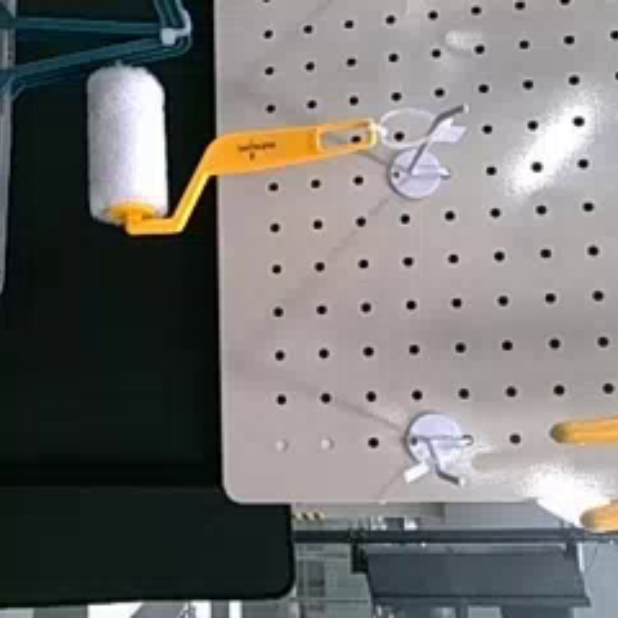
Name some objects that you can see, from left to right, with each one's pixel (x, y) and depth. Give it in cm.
- yellow paint roller: [127, 142]; 29.1 cm
- white plastic hook: [415, 171]; 36.7 cm
- white plastic hook: [433, 441]; 34.3 cm

